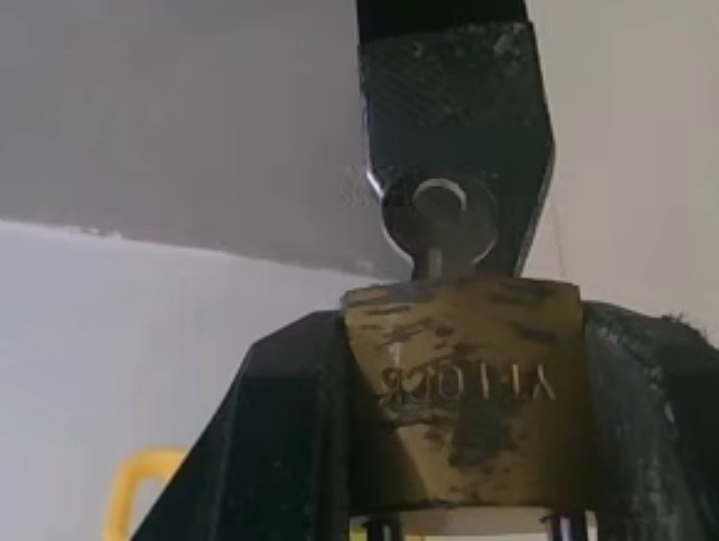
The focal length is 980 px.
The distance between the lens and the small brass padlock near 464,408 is 0.089 meters.
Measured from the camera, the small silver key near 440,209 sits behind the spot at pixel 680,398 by 0.043 meters.
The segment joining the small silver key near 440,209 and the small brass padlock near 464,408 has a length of 0.035 meters.
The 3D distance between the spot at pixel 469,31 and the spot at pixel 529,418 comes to 0.057 meters.
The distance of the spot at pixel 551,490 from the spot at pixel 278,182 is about 0.737 meters.
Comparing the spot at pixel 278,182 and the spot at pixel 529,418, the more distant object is the spot at pixel 278,182.
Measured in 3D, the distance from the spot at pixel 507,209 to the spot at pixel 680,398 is 0.047 meters.
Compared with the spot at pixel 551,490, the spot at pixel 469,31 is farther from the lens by 0.037 meters.
